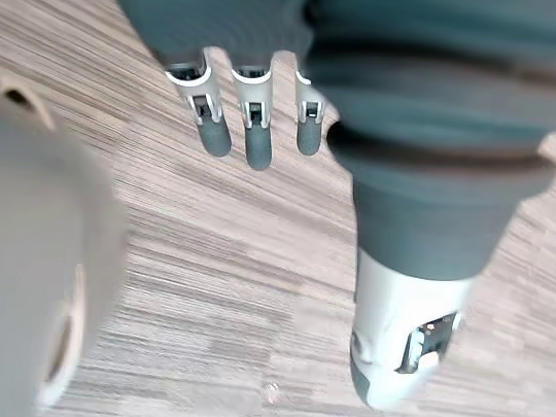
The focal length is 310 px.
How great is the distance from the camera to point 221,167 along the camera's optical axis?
0.567 meters

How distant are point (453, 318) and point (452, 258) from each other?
0.031 metres

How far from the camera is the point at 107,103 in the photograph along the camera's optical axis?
0.504 metres

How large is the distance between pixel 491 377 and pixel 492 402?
7.4cm

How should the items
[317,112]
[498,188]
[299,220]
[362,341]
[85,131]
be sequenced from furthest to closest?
[299,220], [85,131], [317,112], [362,341], [498,188]

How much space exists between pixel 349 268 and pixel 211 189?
33.5 centimetres

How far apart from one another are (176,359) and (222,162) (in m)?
0.344

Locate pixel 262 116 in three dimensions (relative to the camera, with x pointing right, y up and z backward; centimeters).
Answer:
(-0.9, 4.9, -17.2)

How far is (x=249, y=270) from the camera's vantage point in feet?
1.888

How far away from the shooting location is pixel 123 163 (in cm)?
50.6

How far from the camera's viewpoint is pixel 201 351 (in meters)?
0.532

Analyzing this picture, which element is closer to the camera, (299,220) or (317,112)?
(317,112)

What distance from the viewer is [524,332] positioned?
0.920 meters

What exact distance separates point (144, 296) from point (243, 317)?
17.1cm

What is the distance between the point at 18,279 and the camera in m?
0.170

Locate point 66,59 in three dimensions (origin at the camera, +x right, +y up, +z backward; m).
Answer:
(-0.305, 0.215, -0.488)

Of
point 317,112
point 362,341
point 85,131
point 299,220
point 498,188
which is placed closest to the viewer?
point 498,188

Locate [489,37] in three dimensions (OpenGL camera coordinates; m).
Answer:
(0.032, 0.026, -0.047)

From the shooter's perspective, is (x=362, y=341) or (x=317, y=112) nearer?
(x=362, y=341)

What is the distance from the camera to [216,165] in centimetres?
56.4

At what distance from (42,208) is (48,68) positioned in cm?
38.9

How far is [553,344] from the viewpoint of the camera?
984 millimetres
